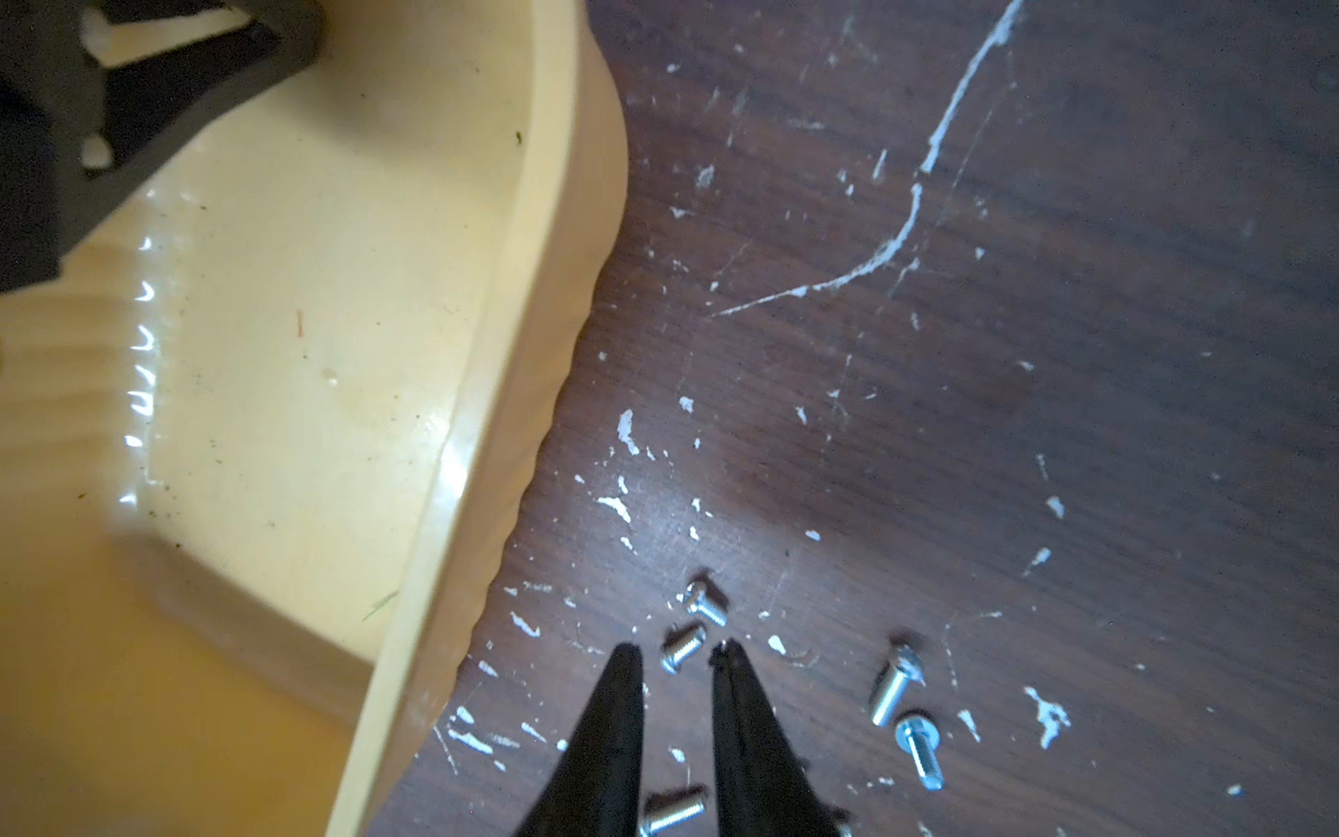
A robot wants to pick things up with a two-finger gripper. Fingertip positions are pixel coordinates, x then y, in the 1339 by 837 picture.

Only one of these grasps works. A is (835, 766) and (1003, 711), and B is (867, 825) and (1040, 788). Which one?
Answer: A

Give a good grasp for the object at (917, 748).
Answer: [[849, 766], [1003, 739]]

